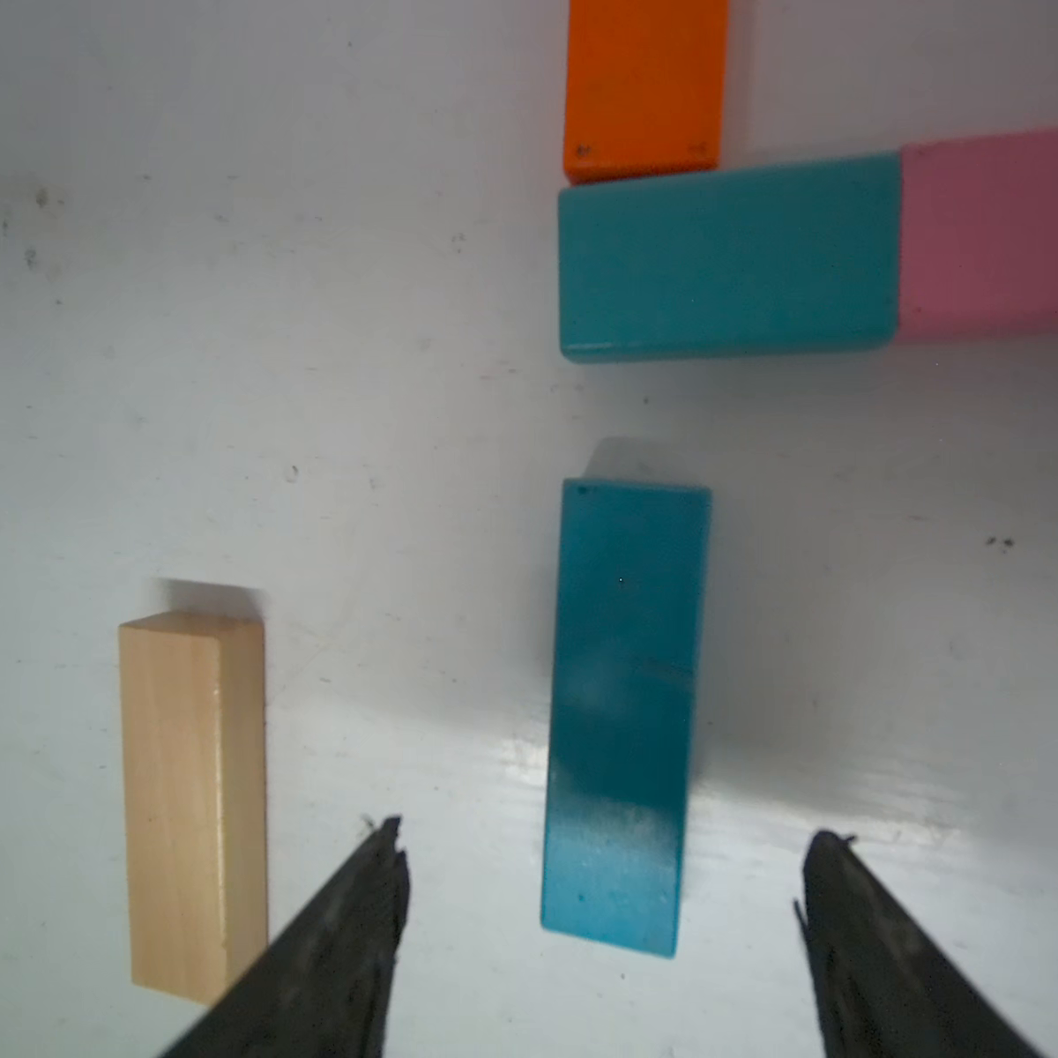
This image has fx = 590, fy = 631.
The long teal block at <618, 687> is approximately 1.1 in in width.
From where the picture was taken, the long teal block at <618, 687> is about 4.6 in away.
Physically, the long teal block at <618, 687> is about 3.5 in in length.
